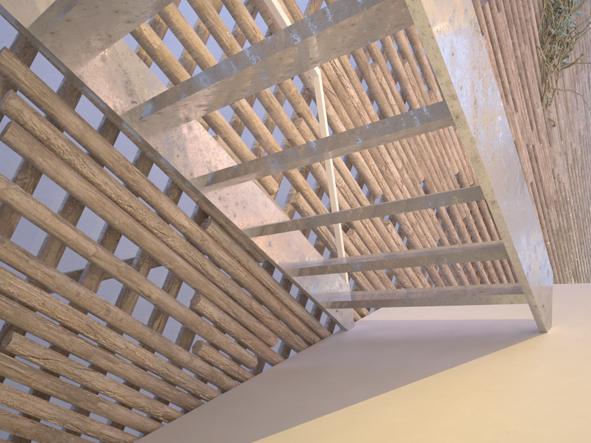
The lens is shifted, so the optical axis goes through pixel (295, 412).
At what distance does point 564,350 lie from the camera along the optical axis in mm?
915

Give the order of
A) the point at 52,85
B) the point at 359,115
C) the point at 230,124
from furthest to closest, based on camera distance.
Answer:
1. the point at 52,85
2. the point at 359,115
3. the point at 230,124

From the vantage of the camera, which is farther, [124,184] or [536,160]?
[536,160]

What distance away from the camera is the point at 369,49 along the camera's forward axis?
1.37 m

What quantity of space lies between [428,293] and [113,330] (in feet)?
2.31

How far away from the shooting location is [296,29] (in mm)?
562

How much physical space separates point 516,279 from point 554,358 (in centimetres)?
212

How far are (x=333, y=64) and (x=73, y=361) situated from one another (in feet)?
3.43

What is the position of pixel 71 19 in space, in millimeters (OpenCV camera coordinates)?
(-305, -534, 645)

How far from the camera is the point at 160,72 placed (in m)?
2.58

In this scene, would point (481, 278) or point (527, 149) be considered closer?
point (481, 278)

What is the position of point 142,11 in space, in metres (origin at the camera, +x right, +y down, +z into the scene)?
(-0.21, -0.56, 0.66)

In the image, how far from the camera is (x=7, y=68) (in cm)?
68

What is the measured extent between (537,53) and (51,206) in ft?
8.80

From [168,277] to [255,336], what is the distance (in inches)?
9.7

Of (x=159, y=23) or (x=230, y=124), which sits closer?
(x=159, y=23)

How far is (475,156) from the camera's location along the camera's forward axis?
25.2 inches

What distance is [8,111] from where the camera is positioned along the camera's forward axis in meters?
0.69

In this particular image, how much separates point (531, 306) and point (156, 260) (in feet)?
2.44

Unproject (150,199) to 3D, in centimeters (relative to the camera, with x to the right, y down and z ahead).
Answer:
(-27, -39, 87)

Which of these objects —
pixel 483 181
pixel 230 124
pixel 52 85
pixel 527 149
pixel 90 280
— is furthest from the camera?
pixel 527 149

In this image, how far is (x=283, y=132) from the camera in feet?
3.75

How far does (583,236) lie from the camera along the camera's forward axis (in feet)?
13.4
